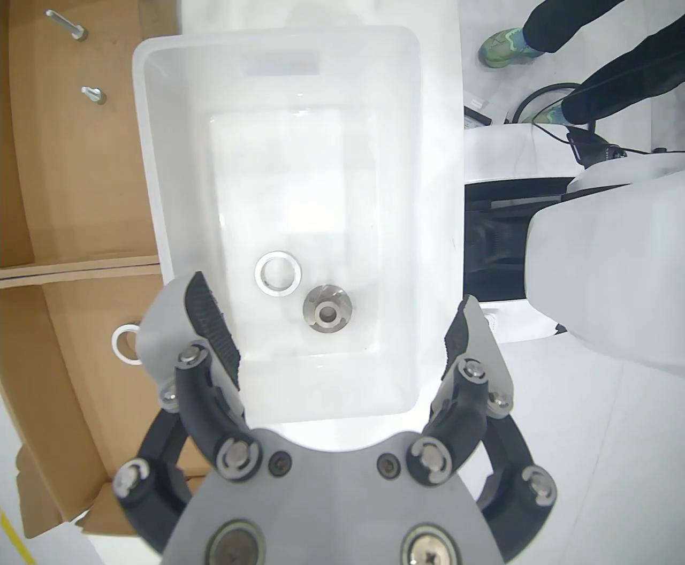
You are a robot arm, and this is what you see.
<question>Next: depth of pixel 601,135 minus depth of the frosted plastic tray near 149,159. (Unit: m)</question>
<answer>0.764 meters.</answer>
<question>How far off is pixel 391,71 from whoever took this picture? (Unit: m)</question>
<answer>0.200 meters.</answer>
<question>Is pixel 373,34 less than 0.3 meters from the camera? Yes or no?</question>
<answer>Yes.</answer>
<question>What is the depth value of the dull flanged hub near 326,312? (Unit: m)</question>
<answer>0.285 meters.</answer>
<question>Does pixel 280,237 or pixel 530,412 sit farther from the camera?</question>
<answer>Pixel 530,412.</answer>
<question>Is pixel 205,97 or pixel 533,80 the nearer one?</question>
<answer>Pixel 205,97.</answer>
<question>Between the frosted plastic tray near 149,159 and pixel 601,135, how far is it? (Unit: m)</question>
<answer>1.531 meters.</answer>
